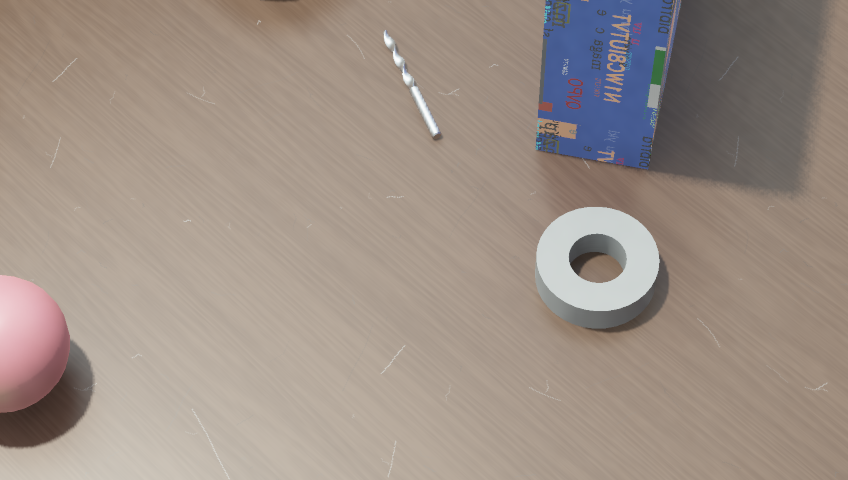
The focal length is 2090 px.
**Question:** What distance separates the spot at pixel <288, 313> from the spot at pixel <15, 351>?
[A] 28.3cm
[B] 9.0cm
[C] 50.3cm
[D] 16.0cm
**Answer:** D

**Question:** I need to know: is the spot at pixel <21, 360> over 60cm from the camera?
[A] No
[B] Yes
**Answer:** B

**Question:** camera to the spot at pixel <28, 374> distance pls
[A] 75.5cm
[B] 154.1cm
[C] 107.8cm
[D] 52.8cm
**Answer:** C

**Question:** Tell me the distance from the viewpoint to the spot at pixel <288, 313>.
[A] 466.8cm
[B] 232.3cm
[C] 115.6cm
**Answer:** C

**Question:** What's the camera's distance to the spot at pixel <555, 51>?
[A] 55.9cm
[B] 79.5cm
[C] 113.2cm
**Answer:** C

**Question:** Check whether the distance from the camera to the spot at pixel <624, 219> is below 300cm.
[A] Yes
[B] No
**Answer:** A

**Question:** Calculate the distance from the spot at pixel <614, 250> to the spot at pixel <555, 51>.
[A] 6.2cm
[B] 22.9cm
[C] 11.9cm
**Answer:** C

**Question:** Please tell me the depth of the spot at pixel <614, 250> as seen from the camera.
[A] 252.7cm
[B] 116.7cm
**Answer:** B

